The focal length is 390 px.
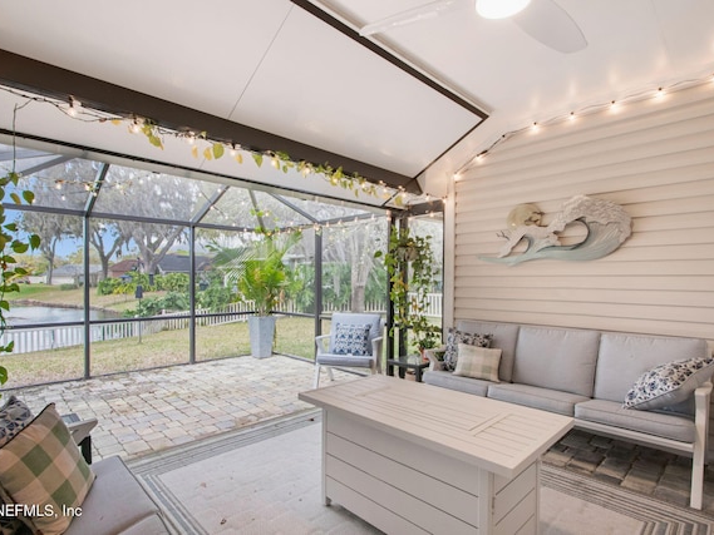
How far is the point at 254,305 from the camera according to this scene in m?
6.71

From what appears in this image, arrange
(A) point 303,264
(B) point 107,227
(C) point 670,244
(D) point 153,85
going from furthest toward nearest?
(A) point 303,264 → (B) point 107,227 → (C) point 670,244 → (D) point 153,85

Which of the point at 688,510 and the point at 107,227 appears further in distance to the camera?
the point at 107,227

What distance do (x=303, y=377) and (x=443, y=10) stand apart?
14.9ft

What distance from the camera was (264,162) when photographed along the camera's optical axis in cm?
360

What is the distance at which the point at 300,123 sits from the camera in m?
3.24

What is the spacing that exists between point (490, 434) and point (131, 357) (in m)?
5.48

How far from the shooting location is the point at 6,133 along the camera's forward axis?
104 inches

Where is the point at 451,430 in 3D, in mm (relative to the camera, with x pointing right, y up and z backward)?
(460, -803, -1927)

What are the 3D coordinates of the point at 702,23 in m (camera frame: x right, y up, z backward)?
(2.20, 1.56, -2.55)

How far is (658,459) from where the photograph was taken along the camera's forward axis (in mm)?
3008

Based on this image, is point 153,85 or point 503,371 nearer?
point 153,85

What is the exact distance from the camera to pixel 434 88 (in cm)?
318

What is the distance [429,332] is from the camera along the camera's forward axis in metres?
4.69

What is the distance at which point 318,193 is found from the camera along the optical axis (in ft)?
14.7

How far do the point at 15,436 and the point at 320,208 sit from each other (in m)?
4.77

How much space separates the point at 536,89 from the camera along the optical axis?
3.35 metres

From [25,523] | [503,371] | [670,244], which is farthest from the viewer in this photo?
[503,371]

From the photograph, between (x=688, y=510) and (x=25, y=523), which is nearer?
(x=25, y=523)

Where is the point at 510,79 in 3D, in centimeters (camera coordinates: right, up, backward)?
(124, 153, -320)

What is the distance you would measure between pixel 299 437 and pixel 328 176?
2416mm

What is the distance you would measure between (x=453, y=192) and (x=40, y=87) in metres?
3.82

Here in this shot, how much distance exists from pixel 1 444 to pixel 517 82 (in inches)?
153
